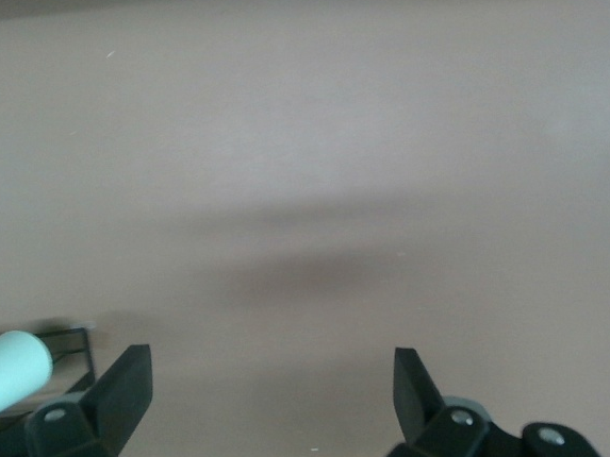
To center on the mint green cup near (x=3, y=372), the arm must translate left.
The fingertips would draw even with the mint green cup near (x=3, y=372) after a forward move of 24.1 cm.
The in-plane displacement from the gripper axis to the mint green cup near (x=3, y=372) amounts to 29.4 cm to the left and 13.8 cm down.
